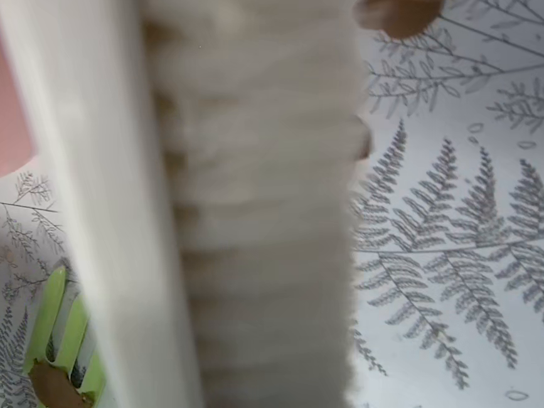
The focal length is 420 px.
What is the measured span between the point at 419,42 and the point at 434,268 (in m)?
0.09

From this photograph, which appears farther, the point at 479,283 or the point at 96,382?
the point at 96,382

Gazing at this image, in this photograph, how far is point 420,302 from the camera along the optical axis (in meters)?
0.20

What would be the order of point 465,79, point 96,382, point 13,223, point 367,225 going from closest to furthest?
point 465,79 → point 367,225 → point 96,382 → point 13,223

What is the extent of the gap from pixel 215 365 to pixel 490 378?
6.51 inches

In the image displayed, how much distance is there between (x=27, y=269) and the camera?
0.30 m

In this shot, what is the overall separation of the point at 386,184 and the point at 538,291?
0.06 m

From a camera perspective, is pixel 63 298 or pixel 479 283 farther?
pixel 63 298

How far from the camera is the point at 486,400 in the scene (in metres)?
0.19

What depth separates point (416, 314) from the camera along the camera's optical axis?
0.20 meters

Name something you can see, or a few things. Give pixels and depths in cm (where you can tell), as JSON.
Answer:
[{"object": "white brush", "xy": [162, 169]}, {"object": "trowel", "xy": [71, 319], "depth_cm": 27.6}]

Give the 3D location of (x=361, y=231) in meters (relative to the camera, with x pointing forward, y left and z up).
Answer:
(0.204, -0.037, -0.010)

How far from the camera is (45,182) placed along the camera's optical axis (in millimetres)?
282

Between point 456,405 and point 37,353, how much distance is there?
0.26 metres

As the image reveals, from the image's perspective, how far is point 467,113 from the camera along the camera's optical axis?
0.601 ft

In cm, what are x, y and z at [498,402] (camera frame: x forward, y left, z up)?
(19.3, -8.3, -7.0)

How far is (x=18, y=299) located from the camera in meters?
0.31

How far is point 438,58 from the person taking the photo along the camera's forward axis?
0.604ft
